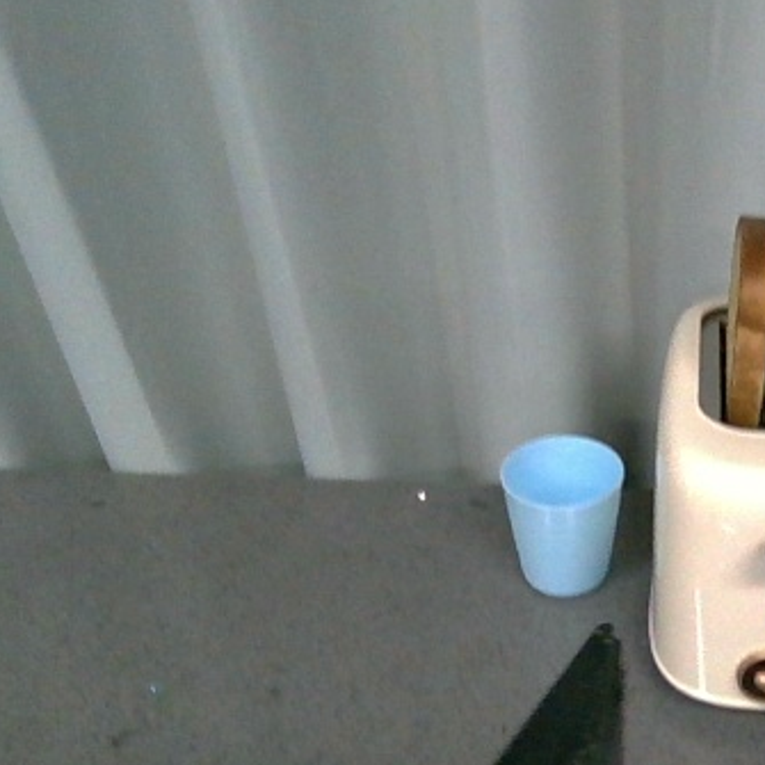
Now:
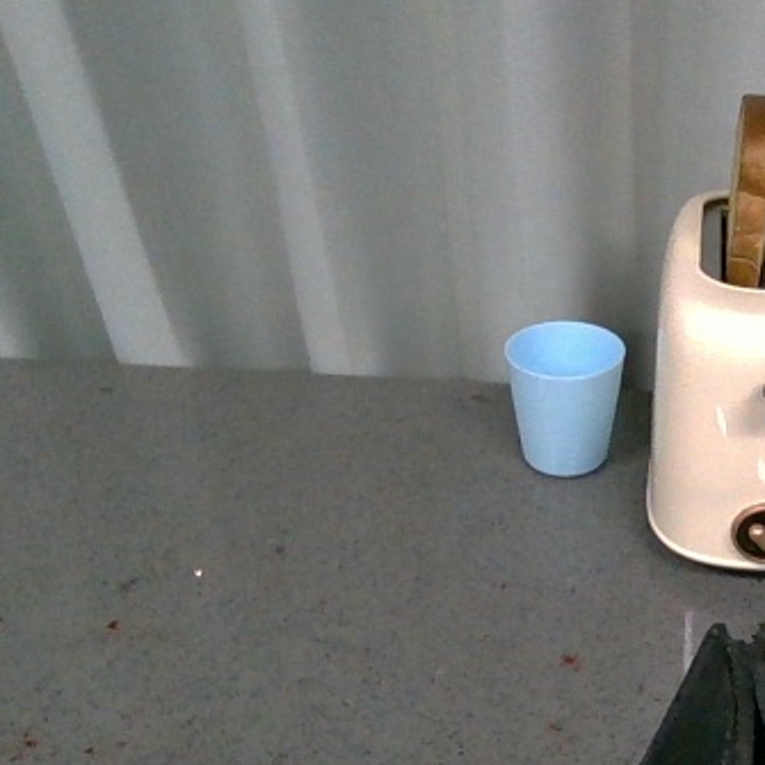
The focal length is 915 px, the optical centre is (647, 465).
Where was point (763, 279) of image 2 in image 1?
[764, 417]
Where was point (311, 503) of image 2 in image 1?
[307, 634]
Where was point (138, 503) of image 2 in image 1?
[130, 639]
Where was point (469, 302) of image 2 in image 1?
[464, 405]
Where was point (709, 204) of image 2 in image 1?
[707, 316]
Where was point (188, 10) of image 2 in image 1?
[169, 131]
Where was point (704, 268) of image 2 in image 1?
[703, 404]
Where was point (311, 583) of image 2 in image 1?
[308, 731]
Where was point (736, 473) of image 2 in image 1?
[741, 620]
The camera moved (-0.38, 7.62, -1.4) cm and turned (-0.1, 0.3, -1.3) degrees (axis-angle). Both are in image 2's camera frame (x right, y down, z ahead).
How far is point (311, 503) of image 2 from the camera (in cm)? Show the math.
In image 1: (307, 634)
Lens distortion: small
Without the rotation = (307, 634) rotated by (0.1, -0.3, 1.3) degrees = (298, 625)
Shift in y = 625 - 503 = 122 px
Pixels from centre = 625 - 465 = 160 px
Depth = (focal length × move down - pixels from centre × move ahead) / shift = (915 × 7.62 - 160 × (-1.4)) / 122 = (6972.3 - (-224)) / 122 = 7196.3 / 122 = 59.0 cm
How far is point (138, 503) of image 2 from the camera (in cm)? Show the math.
In image 1: (130, 639)
Lens distortion: small
Without the rotation = (130, 639) rotated by (0.1, -0.3, 1.3) degrees = (120, 626)
Shift in y = 626 - 503 = 123 px
Pixels from centre = 626 - 465 = 161 px
Depth = (focal length × move down - pixels from centre × move ahead) / shift = (915 × 7.62 - 161 × (-1.4)) / 123 = (6972.3 - (-225.4)) / 123 = 7197.7 / 123 = 58.5 cm
